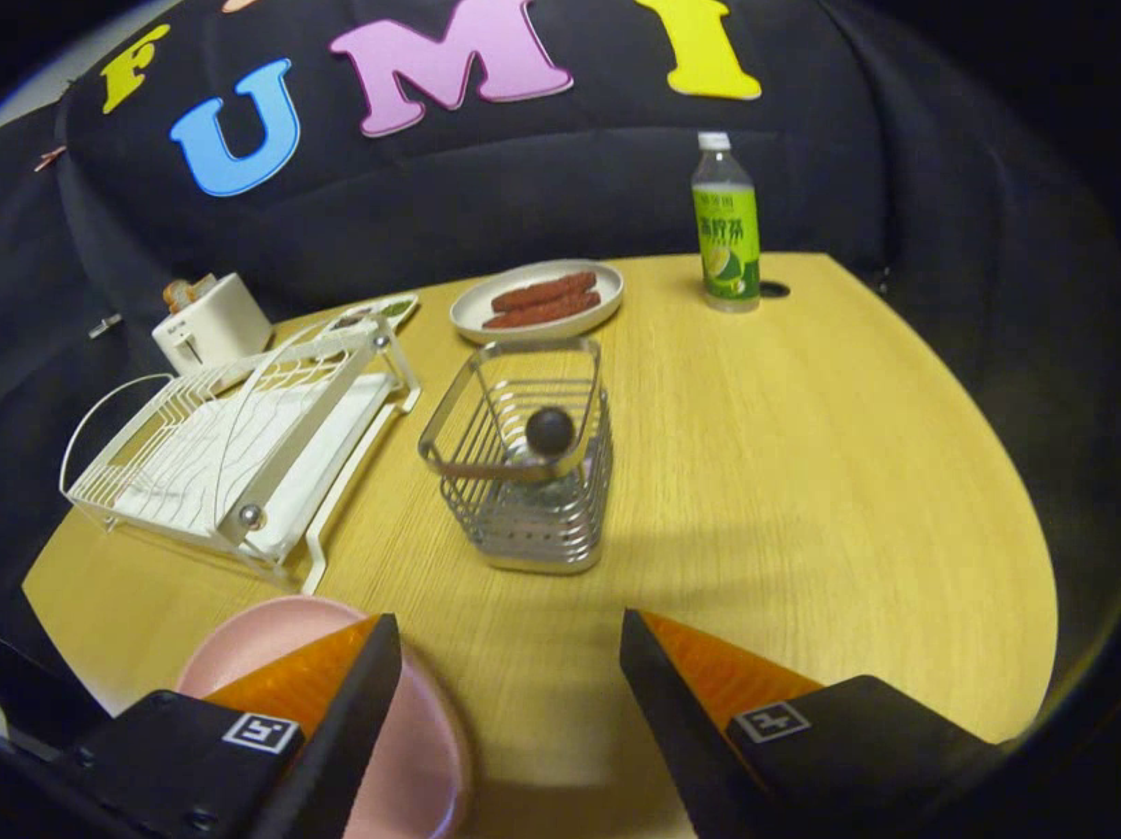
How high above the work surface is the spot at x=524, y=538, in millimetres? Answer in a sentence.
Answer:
Its height is 25 millimetres.
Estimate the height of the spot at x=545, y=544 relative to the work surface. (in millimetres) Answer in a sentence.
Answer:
It's 22 millimetres up.
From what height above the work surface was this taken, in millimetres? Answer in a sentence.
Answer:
The camera is at 226 millimetres.
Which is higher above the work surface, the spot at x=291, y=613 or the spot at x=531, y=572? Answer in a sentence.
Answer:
The spot at x=291, y=613 is higher.
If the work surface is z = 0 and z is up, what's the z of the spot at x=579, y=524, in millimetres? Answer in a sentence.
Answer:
It's 34 millimetres up.
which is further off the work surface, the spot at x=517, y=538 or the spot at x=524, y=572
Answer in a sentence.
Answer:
It's the spot at x=517, y=538.
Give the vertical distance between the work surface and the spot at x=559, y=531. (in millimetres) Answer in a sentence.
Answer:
Its height is 30 millimetres.
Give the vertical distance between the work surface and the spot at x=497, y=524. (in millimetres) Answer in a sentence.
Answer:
Its height is 33 millimetres.
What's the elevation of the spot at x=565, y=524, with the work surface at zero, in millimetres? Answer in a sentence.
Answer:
Its height is 35 millimetres.
